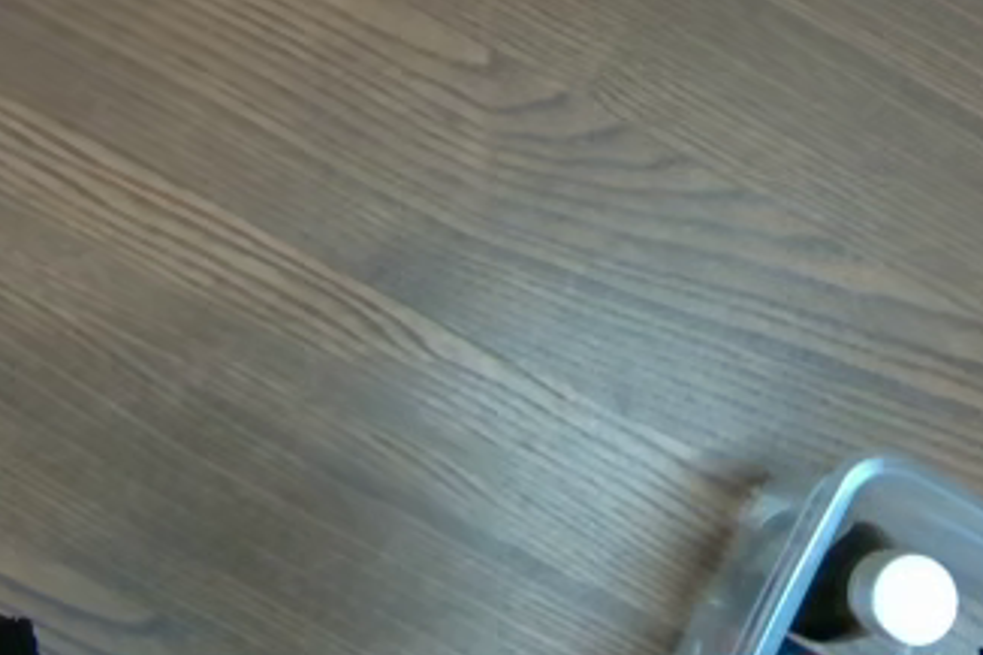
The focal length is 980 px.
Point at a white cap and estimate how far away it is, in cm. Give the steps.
Position in the image: (903, 593)
Edges: (885, 633), (924, 555)
Apparent size = sqrt((924 - 885)**2 + (633 - 555)**2) = 87 px
Actual size ~ 2.9 cm
Depth = focal length * actual size / apparent size = 980 * 2.9 / 87 = 32.7 cm
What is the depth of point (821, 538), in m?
0.348
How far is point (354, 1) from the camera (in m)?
0.442
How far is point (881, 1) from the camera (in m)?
0.475
